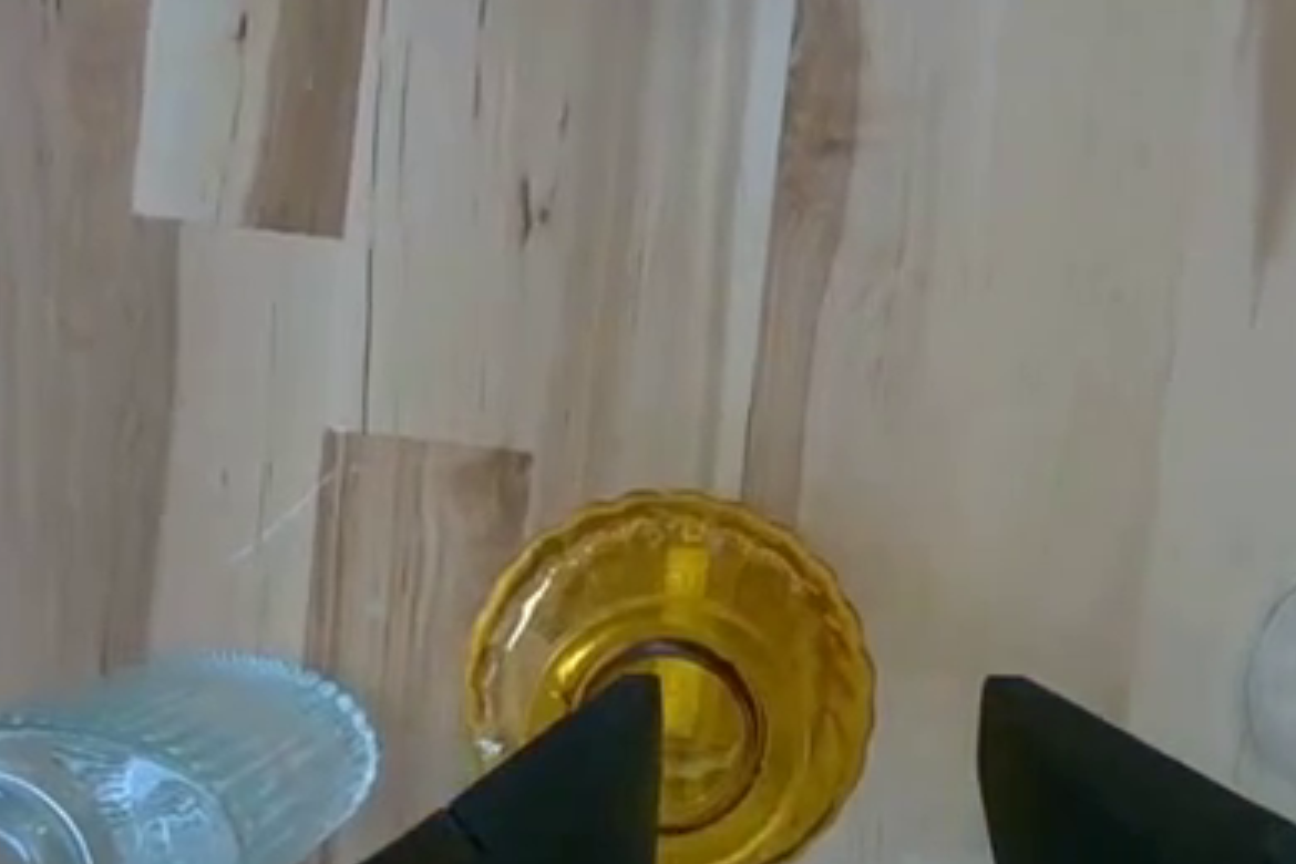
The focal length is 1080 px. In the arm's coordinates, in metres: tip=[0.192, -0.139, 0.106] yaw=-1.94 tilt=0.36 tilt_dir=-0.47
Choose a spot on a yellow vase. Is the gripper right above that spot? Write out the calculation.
Yellow vase: pixel (669, 589)
Spot straight below the gripper: (808, 685)
Error right in the picture ≈ -0.019 m
Error up in the picture ≈ 0.013 m
Picture right, in the arm's axes = (cos(yaw), sin(yaw)) = (cos(-1.94), sin(-1.94)) = (-0.361, -0.933)
Picture up, in the arm's axes = (-sin(yaw), cos(yaw)) = (0.933, -0.361)
Move = error right · picture right + error up · picture up = -0.019 · (-0.361, -0.933) + 0.013 · (0.933, -0.361) = (0.019, 0.013) m
Goal = tip + move = (0.192, -0.139) + (0.019, 0.013) = (0.211, -0.126) m
Distance to move = √(0.019² + 0.013²) = 0.023 m
Lined up (within 0.02 m)? 0.023 ≥ 0.02, so no
